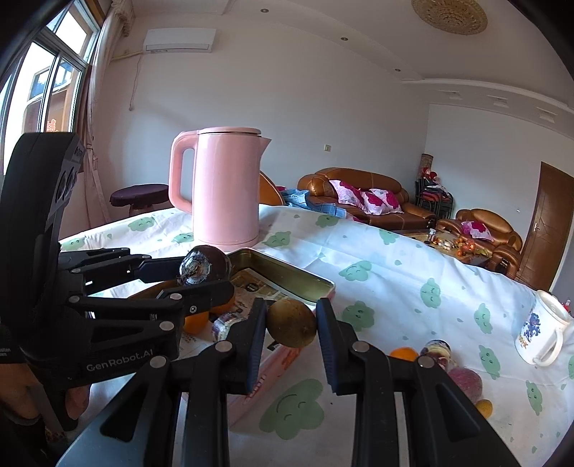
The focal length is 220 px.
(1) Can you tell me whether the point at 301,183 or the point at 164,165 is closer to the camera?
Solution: The point at 164,165, it seems.
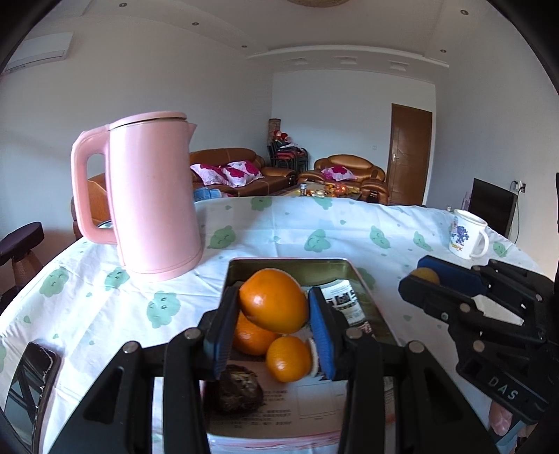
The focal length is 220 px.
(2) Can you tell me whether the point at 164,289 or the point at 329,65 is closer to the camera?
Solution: The point at 164,289, it seems.
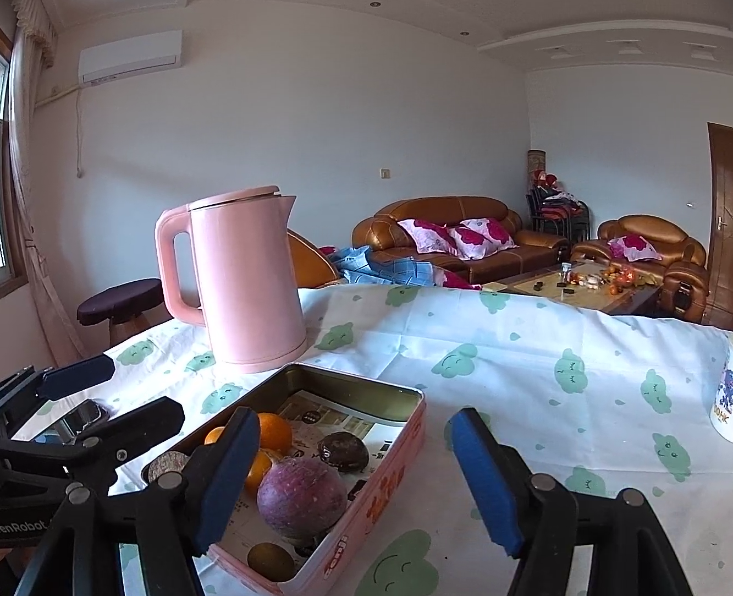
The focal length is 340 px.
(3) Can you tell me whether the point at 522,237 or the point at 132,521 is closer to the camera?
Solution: The point at 132,521, it seems.
